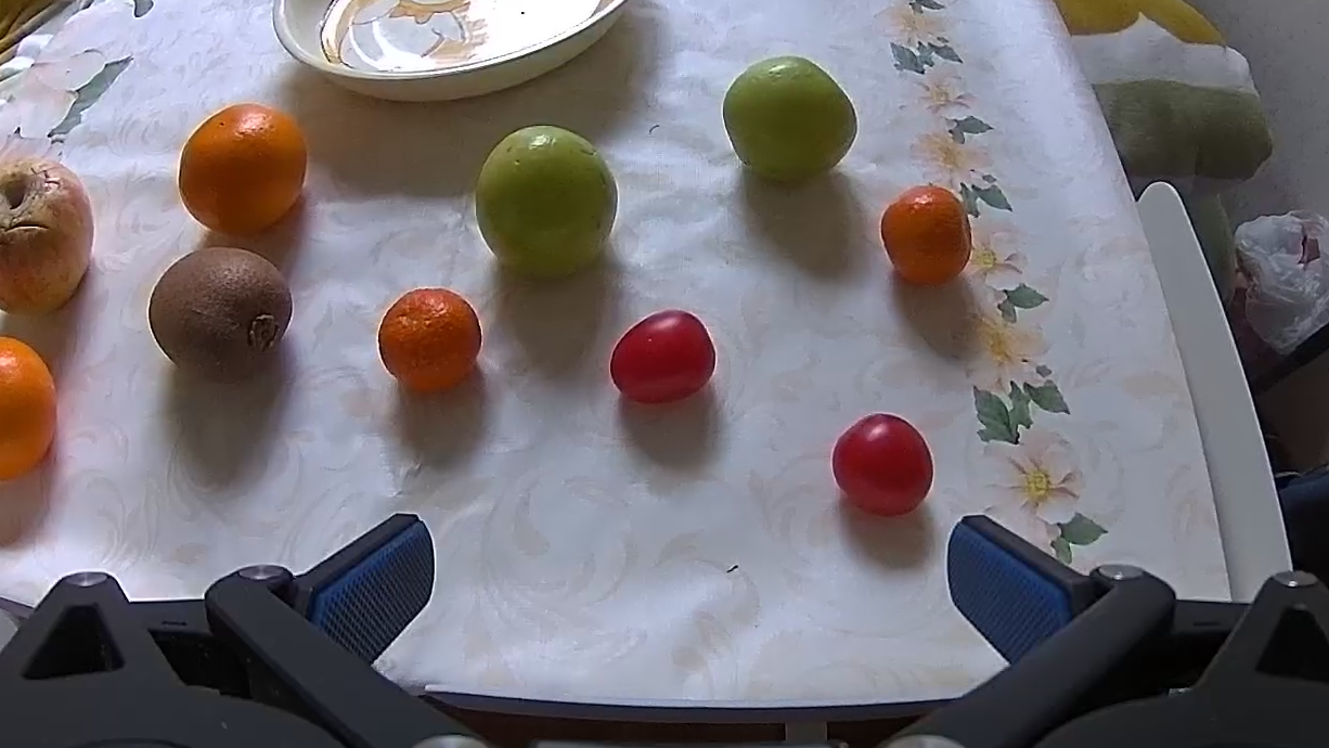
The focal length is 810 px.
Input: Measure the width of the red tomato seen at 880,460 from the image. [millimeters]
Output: 29 mm
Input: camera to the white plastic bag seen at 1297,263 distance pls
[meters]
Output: 0.635 m
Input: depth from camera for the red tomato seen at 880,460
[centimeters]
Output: 24.1 cm
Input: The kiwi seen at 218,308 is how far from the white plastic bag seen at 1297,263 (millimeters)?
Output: 866 mm
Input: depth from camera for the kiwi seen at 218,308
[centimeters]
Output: 24.7 cm
